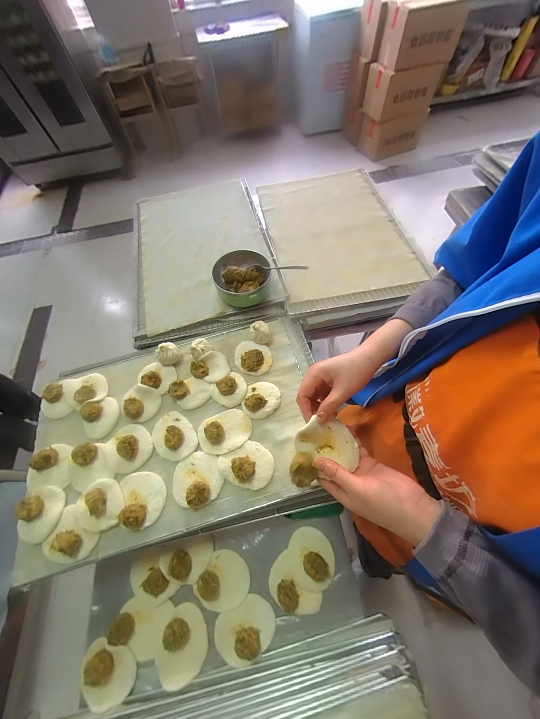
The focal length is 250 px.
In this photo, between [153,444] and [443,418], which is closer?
[443,418]

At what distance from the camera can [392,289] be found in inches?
25.41

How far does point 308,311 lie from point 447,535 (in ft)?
1.645

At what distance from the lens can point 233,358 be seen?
0.594 metres

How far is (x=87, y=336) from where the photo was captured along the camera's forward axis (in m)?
1.804

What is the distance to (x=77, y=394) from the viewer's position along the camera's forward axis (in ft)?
1.794

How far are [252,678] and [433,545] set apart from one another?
401 millimetres

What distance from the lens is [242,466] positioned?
17.82 inches

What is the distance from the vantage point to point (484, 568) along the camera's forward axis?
22.0 cm

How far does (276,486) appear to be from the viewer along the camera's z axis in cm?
45.8

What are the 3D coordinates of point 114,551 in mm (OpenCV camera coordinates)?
(-271, 334, 430)

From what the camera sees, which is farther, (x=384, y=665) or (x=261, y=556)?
(x=261, y=556)

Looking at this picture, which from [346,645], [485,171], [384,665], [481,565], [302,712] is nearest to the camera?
[481,565]

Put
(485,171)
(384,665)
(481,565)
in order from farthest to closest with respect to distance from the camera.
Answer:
(485,171) → (384,665) → (481,565)

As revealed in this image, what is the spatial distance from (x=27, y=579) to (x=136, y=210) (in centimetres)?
101.2

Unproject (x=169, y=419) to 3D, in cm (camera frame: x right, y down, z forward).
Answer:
(-21.5, 12.8, 52.7)

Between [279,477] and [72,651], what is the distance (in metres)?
1.427

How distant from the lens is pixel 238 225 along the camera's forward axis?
810 millimetres

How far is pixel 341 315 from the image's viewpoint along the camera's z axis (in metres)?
0.645

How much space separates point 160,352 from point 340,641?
2.085 feet

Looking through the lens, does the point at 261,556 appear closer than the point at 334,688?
No

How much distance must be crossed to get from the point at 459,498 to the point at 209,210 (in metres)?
0.974

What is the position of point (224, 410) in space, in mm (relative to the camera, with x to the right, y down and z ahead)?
(-99, 112, 542)
